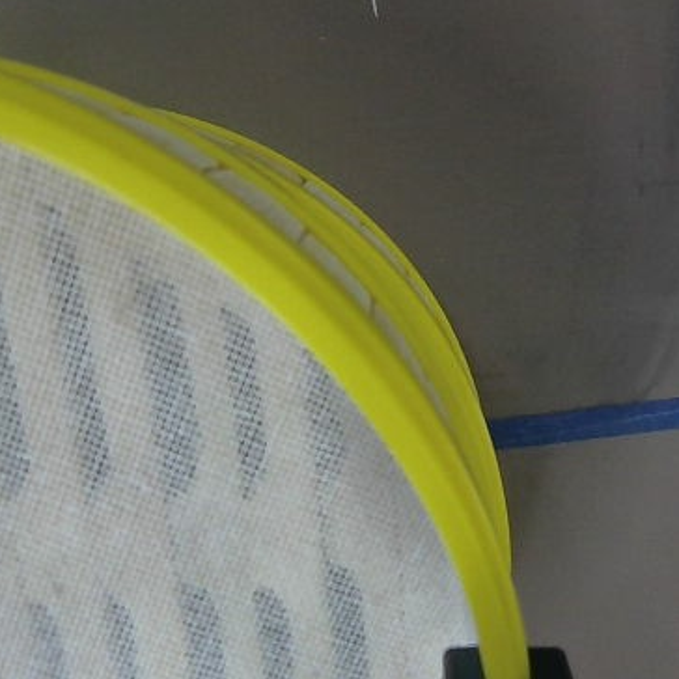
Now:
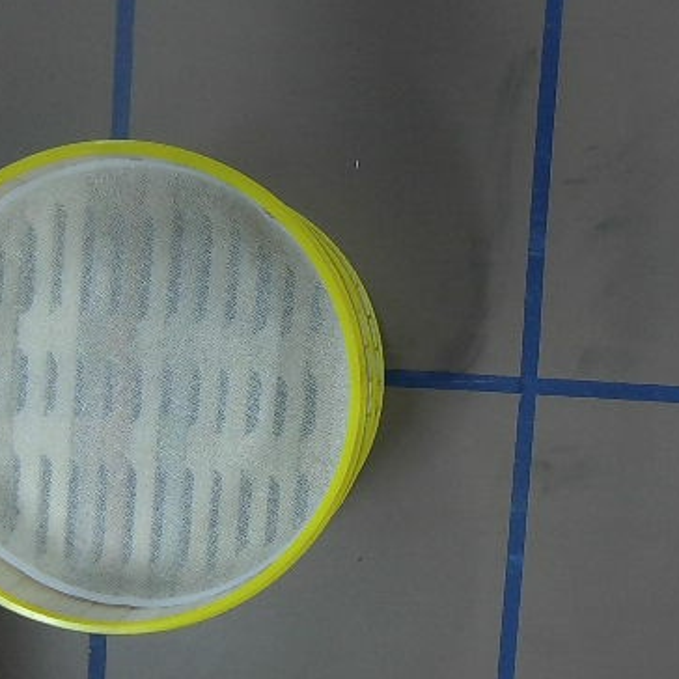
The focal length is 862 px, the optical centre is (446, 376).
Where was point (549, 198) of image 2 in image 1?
out of view
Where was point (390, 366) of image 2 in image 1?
[498, 414]
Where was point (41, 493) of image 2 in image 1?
out of view
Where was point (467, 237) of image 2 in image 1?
[623, 132]
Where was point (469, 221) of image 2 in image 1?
[623, 96]
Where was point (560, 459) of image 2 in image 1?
out of view
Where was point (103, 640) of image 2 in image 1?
out of view
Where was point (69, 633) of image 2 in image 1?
out of view
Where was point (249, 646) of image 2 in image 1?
out of view
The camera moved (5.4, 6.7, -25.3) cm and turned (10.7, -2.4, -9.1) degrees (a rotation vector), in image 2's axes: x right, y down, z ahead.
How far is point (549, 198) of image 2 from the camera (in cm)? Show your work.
Same point in image 1: out of view, so can't triangulate
Depth by eye ≈ 49.7 cm
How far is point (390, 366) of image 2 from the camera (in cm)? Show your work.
Same point in image 1: (498, 414)
Lens distortion: small
With the camera's turn undone = (498, 414) rotated by (-10.7, 2.4, 9.1) degrees = (516, 589)
Disparity in y = 589 − 366 = 223 px
Pixels from centre = 589 − 376 = 213 px
Depth = (focal length × move down − pixels from centre × move ahead) ÷ disparity = (862 × 6.7 − 213 × (-25.3)) ÷ 223 = (5775.4 − (-5388.9)) ÷ 223 = 11164.3 ÷ 223 = 50.1 cm
